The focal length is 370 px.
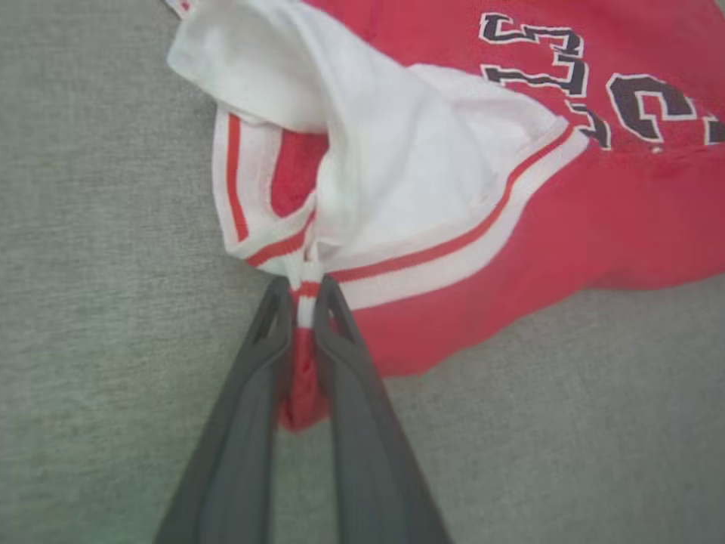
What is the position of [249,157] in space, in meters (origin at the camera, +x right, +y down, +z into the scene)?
(-0.038, -0.039, 0.120)

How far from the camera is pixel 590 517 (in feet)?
0.476

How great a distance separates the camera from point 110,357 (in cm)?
10.6

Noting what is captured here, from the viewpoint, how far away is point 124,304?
111mm

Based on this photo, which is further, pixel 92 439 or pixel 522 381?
pixel 522 381

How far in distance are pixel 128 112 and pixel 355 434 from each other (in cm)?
14.1

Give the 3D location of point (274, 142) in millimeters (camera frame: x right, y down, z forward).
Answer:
(-30, -45, 124)

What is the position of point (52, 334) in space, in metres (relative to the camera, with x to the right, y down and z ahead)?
(-0.094, 0.019, 0.102)

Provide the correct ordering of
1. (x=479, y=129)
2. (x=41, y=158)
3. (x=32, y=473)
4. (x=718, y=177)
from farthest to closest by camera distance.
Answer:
(x=718, y=177), (x=479, y=129), (x=41, y=158), (x=32, y=473)

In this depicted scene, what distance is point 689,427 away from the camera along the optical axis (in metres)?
0.169

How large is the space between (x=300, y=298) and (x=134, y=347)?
0.060 metres

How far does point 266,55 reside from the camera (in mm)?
108

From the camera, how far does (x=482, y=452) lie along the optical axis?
136 millimetres

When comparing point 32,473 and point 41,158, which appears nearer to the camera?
point 32,473

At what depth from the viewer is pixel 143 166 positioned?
12.5 cm

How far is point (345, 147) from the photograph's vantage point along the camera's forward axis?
0.101 m

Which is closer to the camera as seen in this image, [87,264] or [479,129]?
[87,264]

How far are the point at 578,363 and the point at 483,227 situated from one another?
71 millimetres

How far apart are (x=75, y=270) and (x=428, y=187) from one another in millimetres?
117

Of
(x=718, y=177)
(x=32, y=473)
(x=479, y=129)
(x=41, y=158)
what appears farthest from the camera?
(x=718, y=177)

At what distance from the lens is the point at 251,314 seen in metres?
0.122

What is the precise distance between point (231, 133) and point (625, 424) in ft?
0.614

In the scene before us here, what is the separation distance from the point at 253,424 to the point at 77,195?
0.108 metres
